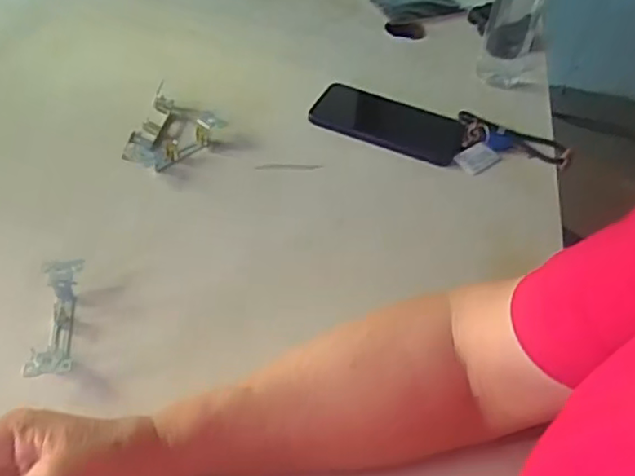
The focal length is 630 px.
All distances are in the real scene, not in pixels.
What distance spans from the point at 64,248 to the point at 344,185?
0.28 meters

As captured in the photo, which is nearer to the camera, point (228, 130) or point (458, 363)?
point (458, 363)

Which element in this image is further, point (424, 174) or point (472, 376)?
point (424, 174)

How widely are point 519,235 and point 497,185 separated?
2.43 inches

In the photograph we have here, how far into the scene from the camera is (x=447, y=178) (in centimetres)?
66.5

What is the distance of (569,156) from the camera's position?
0.69m

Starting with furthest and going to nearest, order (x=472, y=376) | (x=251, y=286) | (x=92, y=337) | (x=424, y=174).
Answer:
(x=424, y=174)
(x=251, y=286)
(x=92, y=337)
(x=472, y=376)

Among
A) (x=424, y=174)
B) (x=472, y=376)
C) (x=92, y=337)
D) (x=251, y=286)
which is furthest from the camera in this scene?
(x=424, y=174)

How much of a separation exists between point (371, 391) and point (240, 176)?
11.97 inches

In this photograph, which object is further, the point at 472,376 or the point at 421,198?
the point at 421,198

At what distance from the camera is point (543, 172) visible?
67.5 centimetres

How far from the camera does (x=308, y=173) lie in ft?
2.15

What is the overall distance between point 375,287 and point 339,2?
485 mm

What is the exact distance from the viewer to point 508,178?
2.213 ft

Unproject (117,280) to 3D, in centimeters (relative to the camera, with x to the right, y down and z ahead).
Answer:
(-17.0, 3.6, 53.4)

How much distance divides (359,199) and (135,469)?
1.233ft

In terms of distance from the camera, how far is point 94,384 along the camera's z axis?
1.528 feet

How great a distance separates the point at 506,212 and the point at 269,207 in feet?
0.80

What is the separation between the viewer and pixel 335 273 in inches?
24.79

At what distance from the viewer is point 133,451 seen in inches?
13.80

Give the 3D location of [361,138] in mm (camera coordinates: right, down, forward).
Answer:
(49, -111, 700)

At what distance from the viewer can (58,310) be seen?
50.1 cm

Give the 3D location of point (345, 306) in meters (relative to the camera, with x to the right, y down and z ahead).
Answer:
(0.028, 0.070, 0.635)
